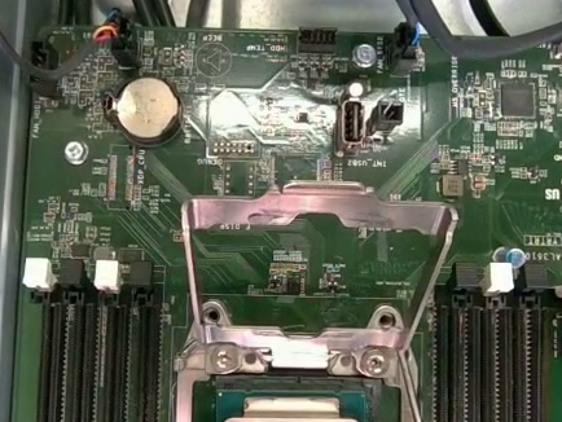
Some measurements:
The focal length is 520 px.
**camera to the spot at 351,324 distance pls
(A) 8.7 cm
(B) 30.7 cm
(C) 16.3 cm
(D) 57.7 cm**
C

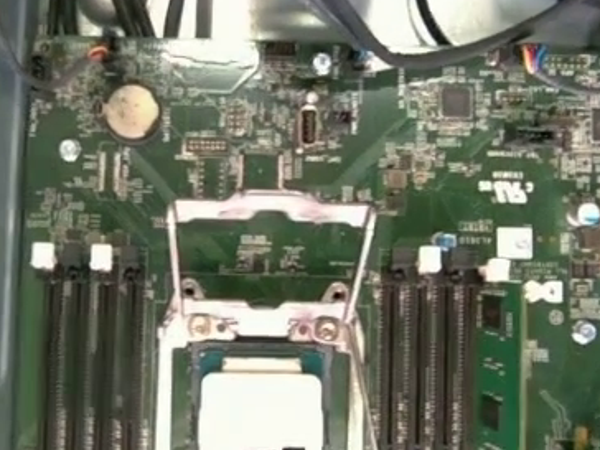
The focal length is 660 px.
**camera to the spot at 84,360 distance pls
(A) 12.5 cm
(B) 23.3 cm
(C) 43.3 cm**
B

